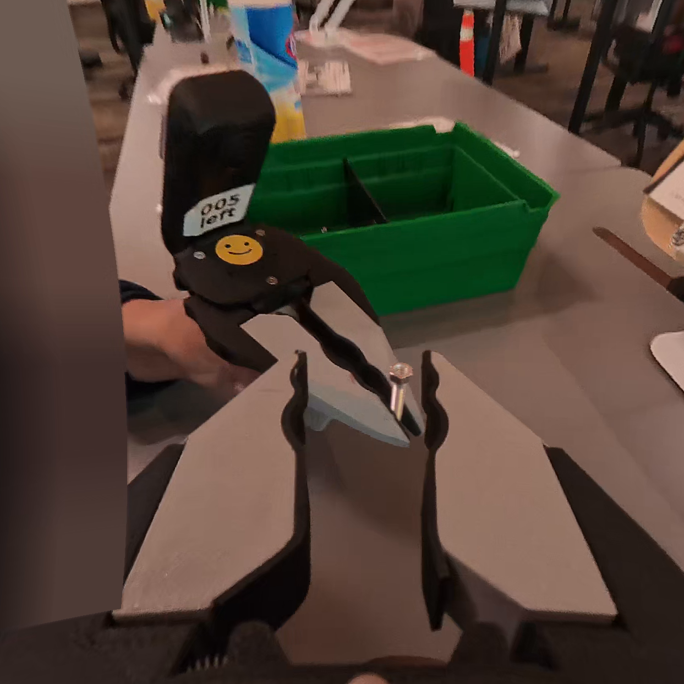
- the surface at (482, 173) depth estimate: 505 mm
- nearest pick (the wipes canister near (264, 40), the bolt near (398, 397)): the bolt
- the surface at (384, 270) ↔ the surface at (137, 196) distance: 456 mm
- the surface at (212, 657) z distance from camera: 61 mm
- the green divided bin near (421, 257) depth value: 404 mm
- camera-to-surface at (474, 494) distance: 78 mm
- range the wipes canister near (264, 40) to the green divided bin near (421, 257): 455 mm
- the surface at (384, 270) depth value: 404 mm
